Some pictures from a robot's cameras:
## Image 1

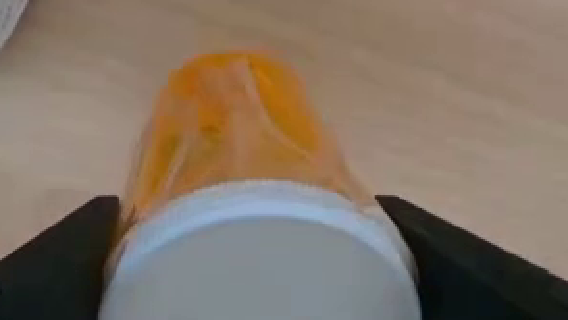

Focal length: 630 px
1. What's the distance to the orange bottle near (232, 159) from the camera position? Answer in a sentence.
I'd estimate 9.0 cm.
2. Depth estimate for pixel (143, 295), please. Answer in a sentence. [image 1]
The camera is 8.1 cm from pixel (143, 295).
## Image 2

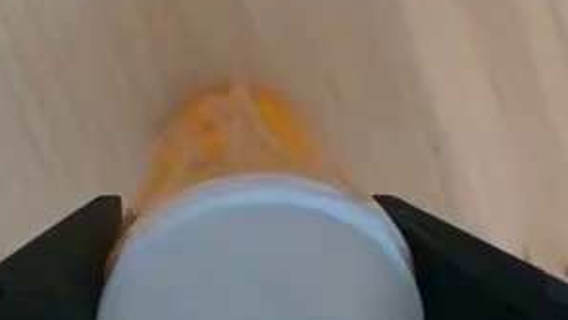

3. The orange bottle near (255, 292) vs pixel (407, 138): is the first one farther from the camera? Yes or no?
No.
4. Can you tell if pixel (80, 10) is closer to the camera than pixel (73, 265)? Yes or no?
No.
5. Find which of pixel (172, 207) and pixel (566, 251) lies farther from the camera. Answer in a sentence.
Pixel (566, 251) lies farther out.
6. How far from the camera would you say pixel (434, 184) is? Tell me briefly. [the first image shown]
17.4 cm.
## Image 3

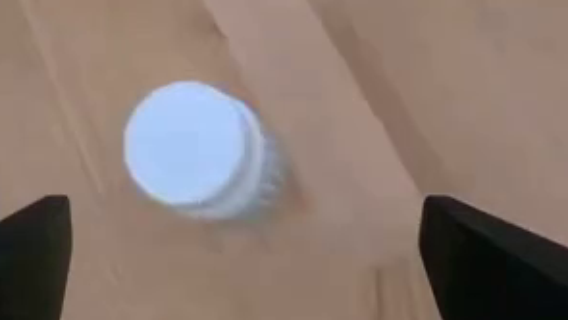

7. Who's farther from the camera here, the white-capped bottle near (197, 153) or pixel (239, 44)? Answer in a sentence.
Pixel (239, 44) is farther.
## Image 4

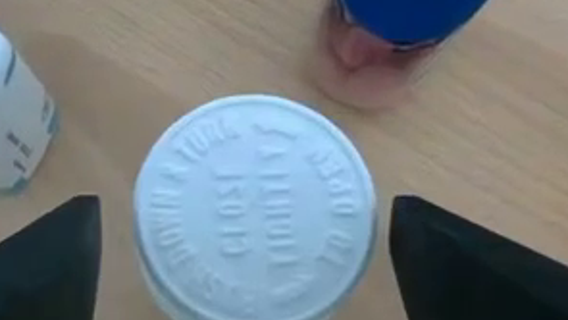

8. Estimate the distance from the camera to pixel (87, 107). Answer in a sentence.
I'd estimate 21.0 cm.
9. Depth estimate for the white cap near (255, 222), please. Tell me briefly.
Estimated at 10.8 cm.
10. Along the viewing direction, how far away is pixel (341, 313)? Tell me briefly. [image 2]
Approximately 8.6 cm.
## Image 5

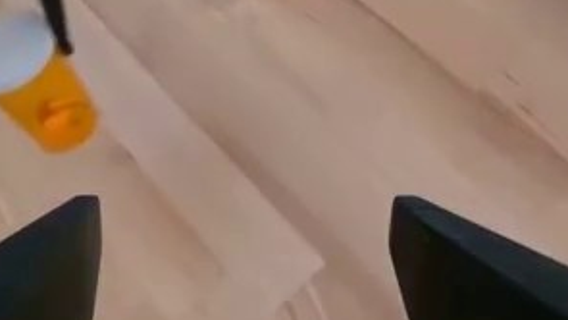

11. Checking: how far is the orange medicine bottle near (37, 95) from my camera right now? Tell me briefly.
Around 28.8 cm.
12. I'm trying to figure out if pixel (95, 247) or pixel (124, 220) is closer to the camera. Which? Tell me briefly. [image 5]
Pixel (95, 247), by the look of it.
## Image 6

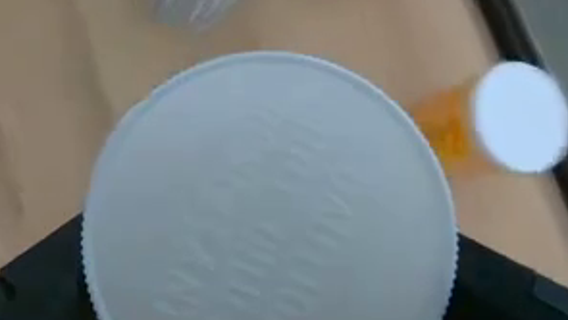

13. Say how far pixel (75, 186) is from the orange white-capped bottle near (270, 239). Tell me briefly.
Estimated: 35.2 cm.
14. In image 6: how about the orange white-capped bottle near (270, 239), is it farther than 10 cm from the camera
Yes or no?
No.
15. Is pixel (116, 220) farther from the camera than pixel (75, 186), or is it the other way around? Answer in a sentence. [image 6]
The more distant is pixel (75, 186).
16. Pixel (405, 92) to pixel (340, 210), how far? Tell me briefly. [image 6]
~25.4 cm
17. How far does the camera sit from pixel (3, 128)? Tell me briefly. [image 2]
Around 14.2 cm.
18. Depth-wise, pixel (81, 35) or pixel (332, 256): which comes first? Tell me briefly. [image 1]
Pixel (332, 256), by the look of it.
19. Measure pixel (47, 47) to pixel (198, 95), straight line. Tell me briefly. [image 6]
~36.5 cm
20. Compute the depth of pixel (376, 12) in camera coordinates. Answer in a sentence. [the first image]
The camera is 15.8 cm from pixel (376, 12).
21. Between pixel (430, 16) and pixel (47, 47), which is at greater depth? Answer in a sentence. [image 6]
Pixel (47, 47) is more distant.
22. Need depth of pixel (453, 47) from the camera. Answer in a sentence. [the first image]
It's roughly 16.1 cm from the lens.
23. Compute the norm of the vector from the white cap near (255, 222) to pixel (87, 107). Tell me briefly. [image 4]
Somewhere around 12.4 cm.
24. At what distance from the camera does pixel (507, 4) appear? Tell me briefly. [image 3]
About 30.0 cm from the camera.
